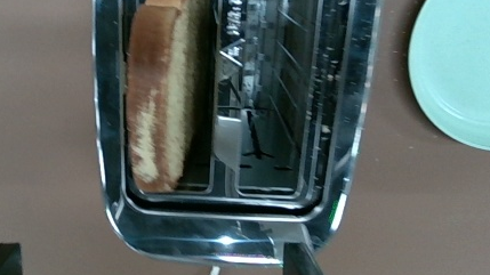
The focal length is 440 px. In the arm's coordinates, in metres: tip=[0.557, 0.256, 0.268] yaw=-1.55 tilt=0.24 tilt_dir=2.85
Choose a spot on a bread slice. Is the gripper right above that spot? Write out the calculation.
Bread slice: at (167, 59)
Spot straight below the gripper: (169, 175)
Offset right in the picture ≈ 0.000 m
Offset up in the picture ≈ 0.060 m
Picture right, in the arm's axes = (cos(yaw), sin(yaw)) = (cos(-1.55), sin(-1.55)) = (0.021, -1.000)
Picture up, in the arm's axes = (-sin(yaw), cos(yaw)) = (1.000, 0.021)
Move = offset right · picture right + offset up · picture up = 0.000 · (0.021, -1.000) + 0.060 · (1.000, 0.021) = (0.060, 0.001) m
Target = tip + move = (0.557, 0.256) + (0.060, 0.001) = (0.617, 0.257) m
Length of the move = √(0.060² + 0.001²) = 0.060 m
Lined up (within 0.02 m)? 0.060 ≥ 0.02, so no
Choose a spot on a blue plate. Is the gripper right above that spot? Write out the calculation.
Blue plate: at (476, 48)
Spot straight below the gripper: (169, 175)
Offset right in the picture ≈ 0.260 m
Offset up in the picture ≈ 0.013 m
Picture right, in the arm's axes = (cos(yaw), sin(yaw)) = (cos(-1.55), sin(-1.55)) = (0.021, -1.000)
Picture up, in the arm's axes = (-sin(yaw), cos(yaw)) = (1.000, 0.021)
Move = offset right · picture right + offset up · picture up = 0.260 · (0.021, -1.000) + 0.013 · (1.000, 0.021) = (0.018, -0.260) m
Target = tip + move = (0.557, 0.256) + (0.018, -0.260) = (0.575, -0.004) m
Length of the move = √(0.018² + (-0.260)²) = 0.261 m
Lined up (within 0.02 m)? 0.261 ≥ 0.02, so no
